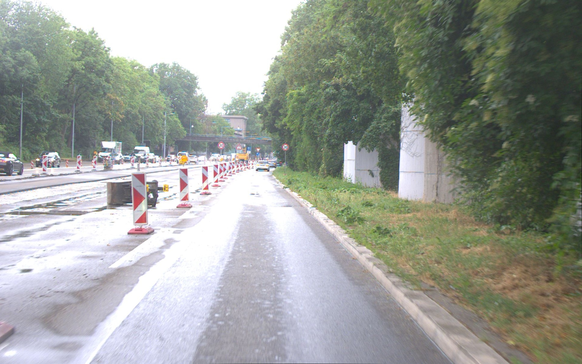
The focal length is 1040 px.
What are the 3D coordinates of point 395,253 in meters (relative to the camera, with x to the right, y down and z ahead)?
(1.52, 1.07, 14.91)

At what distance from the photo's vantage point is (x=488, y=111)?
9.95 metres

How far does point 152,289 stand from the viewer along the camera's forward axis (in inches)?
488

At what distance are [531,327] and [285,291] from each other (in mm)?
3925

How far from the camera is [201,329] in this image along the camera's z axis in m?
9.46

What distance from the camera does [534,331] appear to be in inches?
335

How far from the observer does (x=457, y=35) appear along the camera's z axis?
9523 mm

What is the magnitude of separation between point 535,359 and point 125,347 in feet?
10.7

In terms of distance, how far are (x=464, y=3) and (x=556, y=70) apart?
1.15 meters

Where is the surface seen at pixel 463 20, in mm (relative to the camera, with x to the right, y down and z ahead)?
(1757, -1576, 10442)

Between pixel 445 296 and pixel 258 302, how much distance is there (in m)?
1.97

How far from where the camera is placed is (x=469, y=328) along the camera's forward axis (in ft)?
28.6

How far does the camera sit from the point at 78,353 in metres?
8.19

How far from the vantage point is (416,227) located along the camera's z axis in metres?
20.9

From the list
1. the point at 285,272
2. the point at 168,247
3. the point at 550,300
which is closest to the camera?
the point at 550,300

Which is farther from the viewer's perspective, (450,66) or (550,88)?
(450,66)

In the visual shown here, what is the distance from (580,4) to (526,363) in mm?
2898

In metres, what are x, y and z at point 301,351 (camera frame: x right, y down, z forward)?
(0.10, 1.39, 8.40)

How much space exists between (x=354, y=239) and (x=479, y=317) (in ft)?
29.3

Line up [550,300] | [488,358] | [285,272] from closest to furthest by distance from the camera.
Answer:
[488,358]
[550,300]
[285,272]

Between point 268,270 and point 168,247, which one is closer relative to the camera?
point 268,270

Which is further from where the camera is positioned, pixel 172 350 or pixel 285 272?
pixel 285 272

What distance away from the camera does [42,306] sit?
34.6ft
